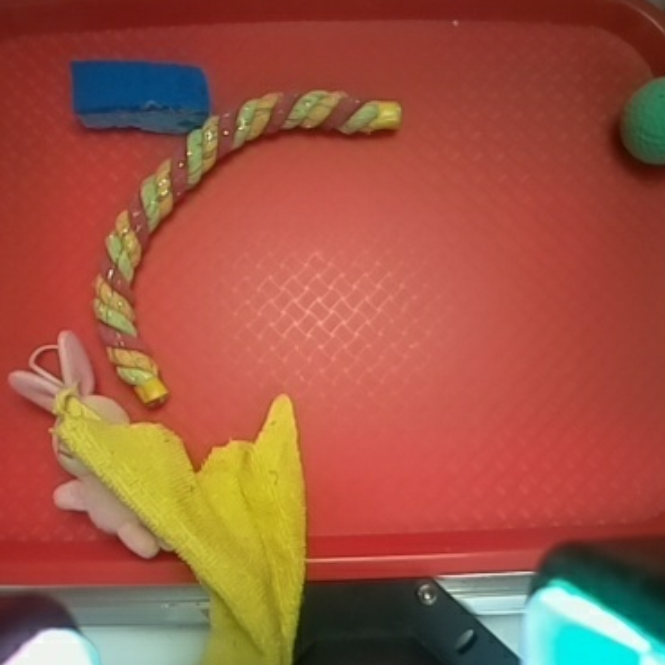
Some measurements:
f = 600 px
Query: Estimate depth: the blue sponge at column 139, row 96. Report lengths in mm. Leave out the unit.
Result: 281
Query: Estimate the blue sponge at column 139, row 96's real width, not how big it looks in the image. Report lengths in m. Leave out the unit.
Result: 0.03
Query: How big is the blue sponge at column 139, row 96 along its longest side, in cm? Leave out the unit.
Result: 7
